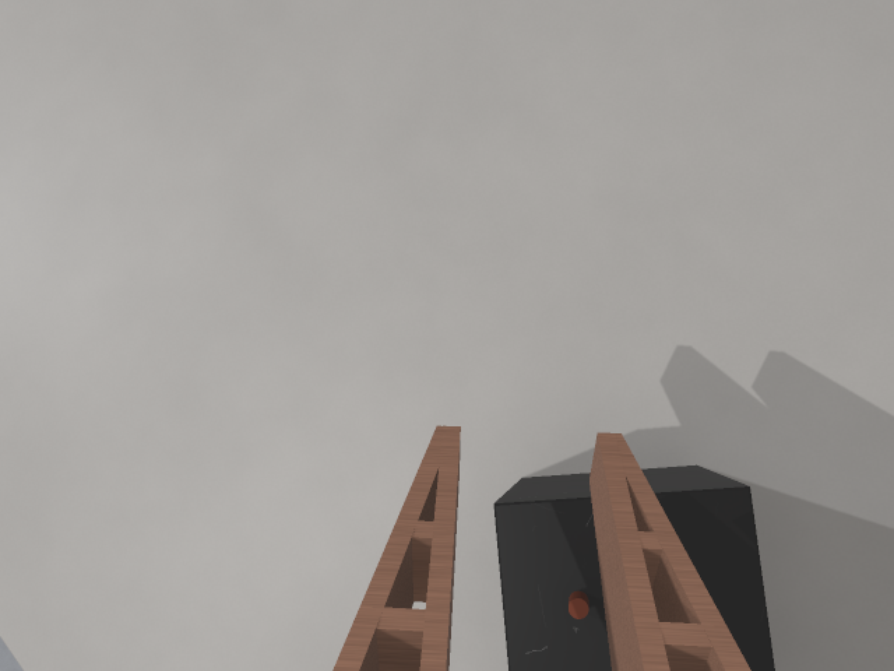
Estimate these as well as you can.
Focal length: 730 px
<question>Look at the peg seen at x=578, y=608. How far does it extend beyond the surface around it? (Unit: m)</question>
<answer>around 0.007 meters</answer>
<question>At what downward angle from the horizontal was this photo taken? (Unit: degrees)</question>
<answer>around 77°</answer>
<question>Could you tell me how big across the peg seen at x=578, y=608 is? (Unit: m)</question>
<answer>around 0.004 meters</answer>
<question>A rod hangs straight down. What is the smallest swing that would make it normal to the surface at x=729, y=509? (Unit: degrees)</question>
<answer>around 0°</answer>
